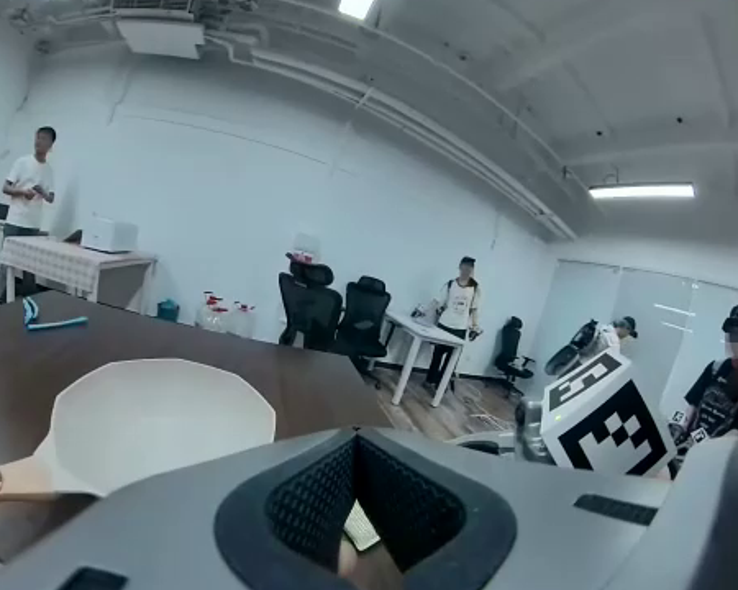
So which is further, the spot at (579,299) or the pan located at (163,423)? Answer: Looks like the spot at (579,299).
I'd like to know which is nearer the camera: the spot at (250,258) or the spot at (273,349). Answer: That would be the spot at (273,349).
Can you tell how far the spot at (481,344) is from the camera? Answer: Estimated at 3.97 m.
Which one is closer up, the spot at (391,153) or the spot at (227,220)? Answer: Looks like the spot at (227,220).
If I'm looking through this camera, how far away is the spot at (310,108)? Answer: Roughly 2.64 m.
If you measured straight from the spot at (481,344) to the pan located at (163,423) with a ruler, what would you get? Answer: That's roughly 4.34 m.
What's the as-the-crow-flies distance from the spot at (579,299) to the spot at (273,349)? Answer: Close to 5.16 m.
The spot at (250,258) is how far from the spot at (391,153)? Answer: approx 2.25 m
